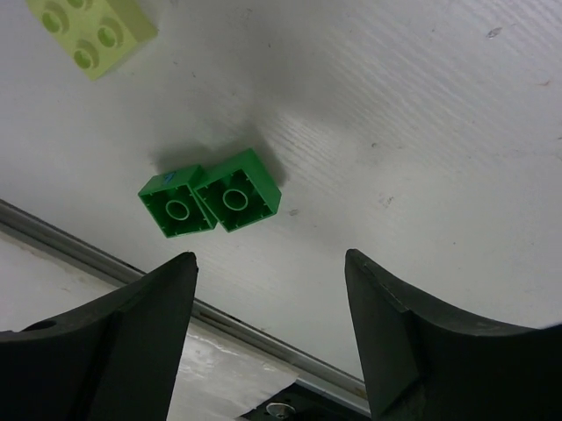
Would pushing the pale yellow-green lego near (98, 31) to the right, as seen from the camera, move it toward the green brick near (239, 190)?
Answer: yes
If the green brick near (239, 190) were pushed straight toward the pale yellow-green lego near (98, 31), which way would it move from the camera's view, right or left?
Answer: left
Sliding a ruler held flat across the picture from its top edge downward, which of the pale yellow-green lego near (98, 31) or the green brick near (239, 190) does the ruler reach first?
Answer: the pale yellow-green lego
